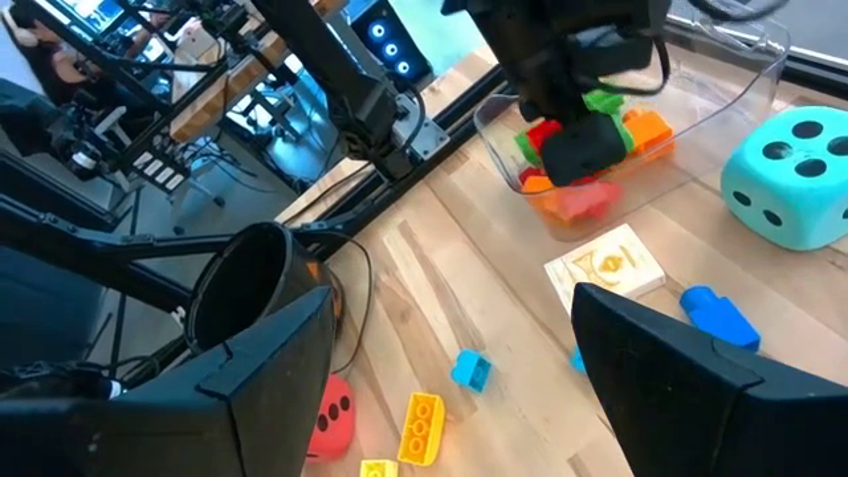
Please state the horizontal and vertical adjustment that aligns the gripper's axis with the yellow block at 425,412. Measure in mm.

Left: 7 millimetres; down: 265 millimetres.

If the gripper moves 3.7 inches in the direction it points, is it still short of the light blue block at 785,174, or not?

Yep.

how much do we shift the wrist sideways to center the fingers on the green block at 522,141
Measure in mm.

Right: 109 millimetres.

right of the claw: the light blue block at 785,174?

Yep.

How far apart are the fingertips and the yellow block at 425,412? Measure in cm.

Roughly 36.4 centimetres.

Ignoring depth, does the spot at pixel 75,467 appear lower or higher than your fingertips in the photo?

Lower.

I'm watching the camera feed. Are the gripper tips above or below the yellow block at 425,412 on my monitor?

Above.

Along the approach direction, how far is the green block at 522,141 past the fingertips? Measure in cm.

Roughly 42.8 centimetres.

